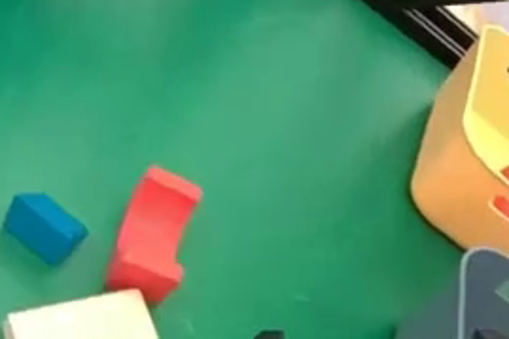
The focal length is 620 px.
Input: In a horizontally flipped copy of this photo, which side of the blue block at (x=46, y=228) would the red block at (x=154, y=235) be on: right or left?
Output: left
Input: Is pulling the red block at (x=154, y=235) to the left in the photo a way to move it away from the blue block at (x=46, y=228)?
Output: no
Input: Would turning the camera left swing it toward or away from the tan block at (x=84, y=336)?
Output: toward
